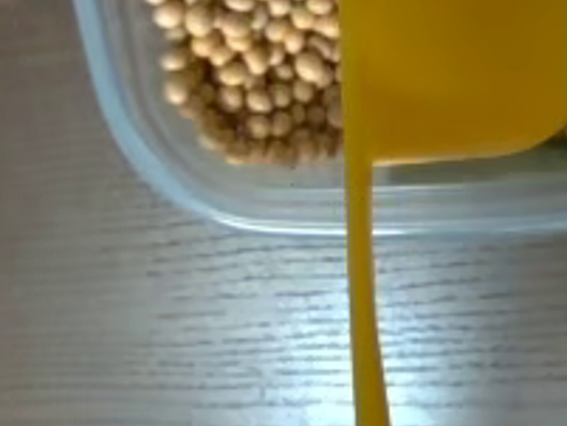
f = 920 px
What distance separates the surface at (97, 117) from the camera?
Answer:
roughly 0.296 metres
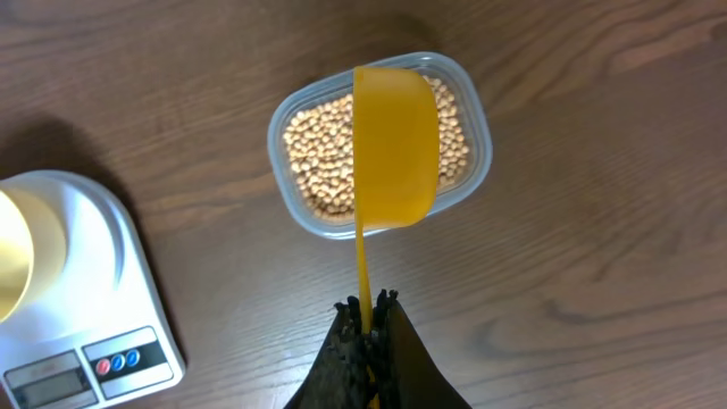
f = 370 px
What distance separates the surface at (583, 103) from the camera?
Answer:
roughly 0.344 metres
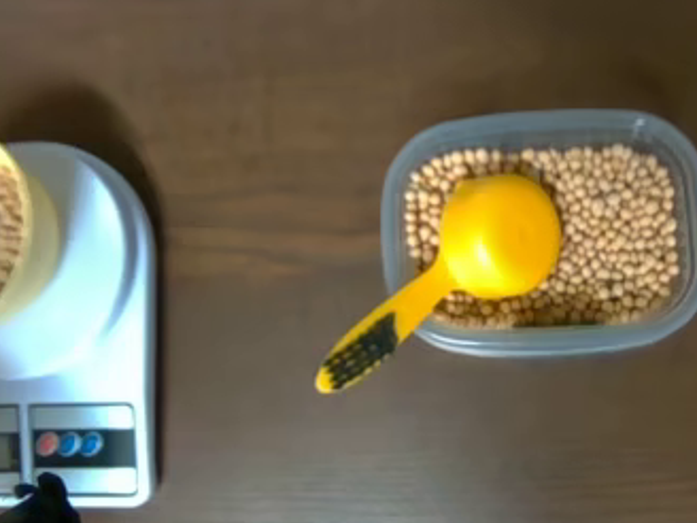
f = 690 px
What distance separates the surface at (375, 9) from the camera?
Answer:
roughly 0.446 metres
